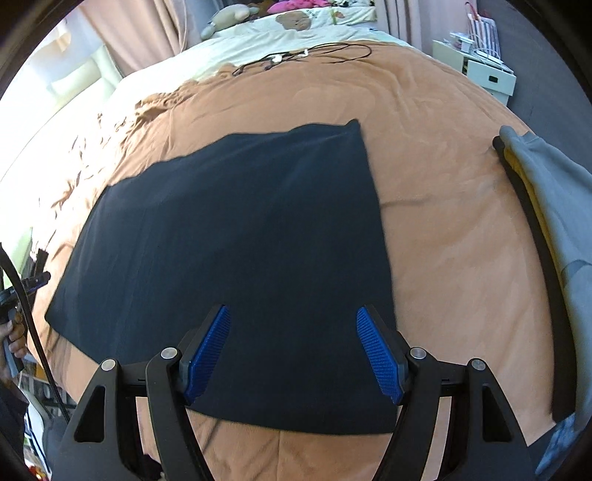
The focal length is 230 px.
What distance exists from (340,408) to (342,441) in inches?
1.16

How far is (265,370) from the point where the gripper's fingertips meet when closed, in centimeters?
7.7

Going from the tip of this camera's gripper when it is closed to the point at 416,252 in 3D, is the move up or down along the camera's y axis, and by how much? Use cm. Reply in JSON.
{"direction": "up", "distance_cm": 3.6}

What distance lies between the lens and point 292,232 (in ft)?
0.736

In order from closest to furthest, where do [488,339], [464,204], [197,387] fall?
[197,387], [488,339], [464,204]

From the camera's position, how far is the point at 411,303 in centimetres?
17.4

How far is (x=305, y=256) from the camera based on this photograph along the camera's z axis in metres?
0.210

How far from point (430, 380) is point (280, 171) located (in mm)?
253

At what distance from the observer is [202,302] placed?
213 millimetres

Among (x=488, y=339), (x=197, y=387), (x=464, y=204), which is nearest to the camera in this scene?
(x=197, y=387)

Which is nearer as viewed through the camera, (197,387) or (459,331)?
(197,387)

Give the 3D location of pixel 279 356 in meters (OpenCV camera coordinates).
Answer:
(-0.010, 0.082, 0.175)

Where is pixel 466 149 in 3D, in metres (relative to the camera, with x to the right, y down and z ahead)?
(0.232, -0.137, 0.232)

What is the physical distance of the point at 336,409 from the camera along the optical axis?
0.148 meters

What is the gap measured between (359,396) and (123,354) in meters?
0.253

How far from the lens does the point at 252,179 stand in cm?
26.6

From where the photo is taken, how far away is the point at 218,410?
169mm

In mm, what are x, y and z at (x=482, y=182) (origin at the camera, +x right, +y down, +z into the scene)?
(223, -81, 205)

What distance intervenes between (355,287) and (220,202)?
0.175m

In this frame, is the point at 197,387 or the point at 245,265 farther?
the point at 245,265

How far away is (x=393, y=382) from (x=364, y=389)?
104 millimetres

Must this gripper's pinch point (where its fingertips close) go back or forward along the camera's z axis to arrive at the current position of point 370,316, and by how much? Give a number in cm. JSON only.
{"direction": "back", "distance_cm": 2.7}

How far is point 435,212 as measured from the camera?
8.22 inches

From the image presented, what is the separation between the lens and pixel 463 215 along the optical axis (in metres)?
0.196

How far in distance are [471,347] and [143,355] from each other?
310 millimetres

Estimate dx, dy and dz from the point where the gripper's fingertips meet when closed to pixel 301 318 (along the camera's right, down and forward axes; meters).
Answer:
(0.006, 0.016, 0.056)

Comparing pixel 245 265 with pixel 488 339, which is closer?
pixel 488 339
